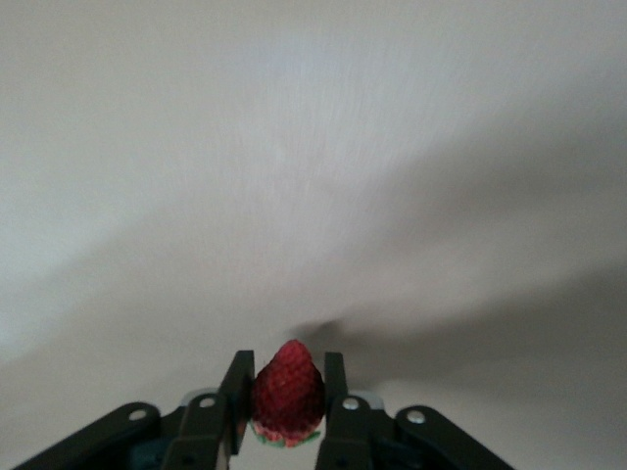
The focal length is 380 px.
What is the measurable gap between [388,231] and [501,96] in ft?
0.210

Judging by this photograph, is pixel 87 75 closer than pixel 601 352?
No

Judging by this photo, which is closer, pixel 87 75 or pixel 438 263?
pixel 438 263

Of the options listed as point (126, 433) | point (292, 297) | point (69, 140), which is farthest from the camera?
point (69, 140)

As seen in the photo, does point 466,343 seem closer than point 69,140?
Yes

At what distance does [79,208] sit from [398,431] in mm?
201

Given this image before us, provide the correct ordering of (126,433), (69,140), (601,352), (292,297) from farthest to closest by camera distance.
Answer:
(69,140)
(292,297)
(601,352)
(126,433)

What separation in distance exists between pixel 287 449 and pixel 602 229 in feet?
0.573

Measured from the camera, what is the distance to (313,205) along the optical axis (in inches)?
6.49

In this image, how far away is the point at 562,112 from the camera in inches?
5.03

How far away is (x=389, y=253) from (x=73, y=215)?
0.178m

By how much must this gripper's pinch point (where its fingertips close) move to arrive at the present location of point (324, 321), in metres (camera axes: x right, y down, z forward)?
(0.015, -0.020, 0.011)

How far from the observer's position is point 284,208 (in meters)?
0.170

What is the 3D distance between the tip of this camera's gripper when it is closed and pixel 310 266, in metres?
0.047

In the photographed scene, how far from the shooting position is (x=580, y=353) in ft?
0.465

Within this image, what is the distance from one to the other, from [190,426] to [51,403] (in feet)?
0.720

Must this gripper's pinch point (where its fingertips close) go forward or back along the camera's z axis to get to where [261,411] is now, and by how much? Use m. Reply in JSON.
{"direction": "back", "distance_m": 0.024}

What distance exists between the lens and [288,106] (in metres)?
0.160

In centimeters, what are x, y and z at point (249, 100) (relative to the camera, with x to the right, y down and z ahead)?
(-2.9, -5.9, 16.5)

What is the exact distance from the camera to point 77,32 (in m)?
0.187

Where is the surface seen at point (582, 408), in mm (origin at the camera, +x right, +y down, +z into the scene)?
(103, 67, 145)

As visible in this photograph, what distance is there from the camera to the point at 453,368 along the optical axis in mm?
159

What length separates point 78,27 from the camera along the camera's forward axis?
0.186 meters

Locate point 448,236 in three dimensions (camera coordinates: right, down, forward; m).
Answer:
(0.052, 0.000, 0.149)

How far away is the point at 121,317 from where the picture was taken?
0.715 feet

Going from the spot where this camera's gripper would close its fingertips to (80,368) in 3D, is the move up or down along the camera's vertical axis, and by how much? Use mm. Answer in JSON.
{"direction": "down", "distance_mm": 25}

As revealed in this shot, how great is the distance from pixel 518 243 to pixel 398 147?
0.190ft
